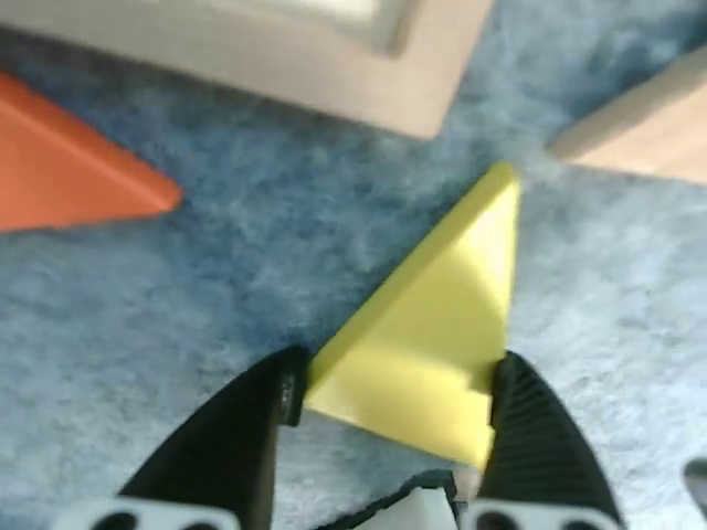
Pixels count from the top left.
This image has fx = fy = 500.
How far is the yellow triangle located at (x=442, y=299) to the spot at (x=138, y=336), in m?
about 0.066 meters
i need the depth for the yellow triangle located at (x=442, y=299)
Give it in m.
about 0.100 meters
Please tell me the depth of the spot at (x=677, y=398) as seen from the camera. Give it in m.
about 0.144 meters
